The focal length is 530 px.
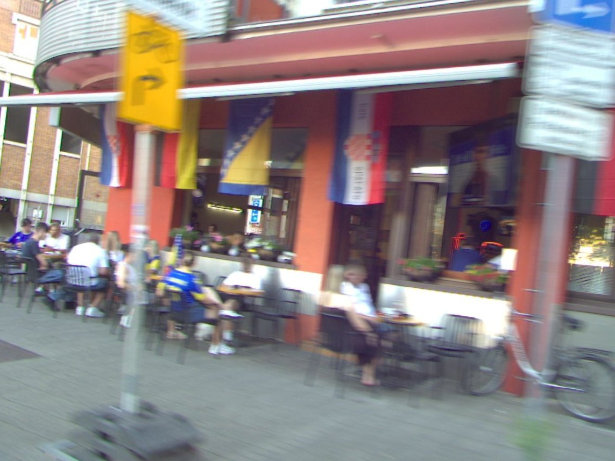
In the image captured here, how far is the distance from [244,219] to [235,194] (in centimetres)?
801

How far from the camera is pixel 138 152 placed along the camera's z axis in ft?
34.0

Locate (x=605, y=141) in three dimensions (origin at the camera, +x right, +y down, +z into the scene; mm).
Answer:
(1965, -569, 3345)

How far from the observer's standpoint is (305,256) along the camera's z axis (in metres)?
7.98

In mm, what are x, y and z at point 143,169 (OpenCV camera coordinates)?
(-2960, -1054, 10204)

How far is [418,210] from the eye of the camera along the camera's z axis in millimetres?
7228

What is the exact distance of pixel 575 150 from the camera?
10.9 feet

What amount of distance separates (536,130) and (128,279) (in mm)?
5577

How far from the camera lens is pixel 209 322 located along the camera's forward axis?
6.45 m

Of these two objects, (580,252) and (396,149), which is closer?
(580,252)

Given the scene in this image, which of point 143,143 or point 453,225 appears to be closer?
point 143,143

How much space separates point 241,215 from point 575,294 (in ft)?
38.1

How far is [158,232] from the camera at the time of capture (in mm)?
9861

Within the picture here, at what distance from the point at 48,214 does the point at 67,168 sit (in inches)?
108

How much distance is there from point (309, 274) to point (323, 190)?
1208mm

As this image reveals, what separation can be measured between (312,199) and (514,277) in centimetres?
321

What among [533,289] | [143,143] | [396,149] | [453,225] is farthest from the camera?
[453,225]

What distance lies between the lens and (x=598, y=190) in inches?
214

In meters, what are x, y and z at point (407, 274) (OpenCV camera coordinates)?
(1.33, 0.55, 6.96)

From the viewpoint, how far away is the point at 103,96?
29.4 feet

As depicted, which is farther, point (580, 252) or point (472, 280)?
point (472, 280)

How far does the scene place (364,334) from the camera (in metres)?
5.55

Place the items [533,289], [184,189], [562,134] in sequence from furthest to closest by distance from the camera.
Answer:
[184,189] > [533,289] > [562,134]
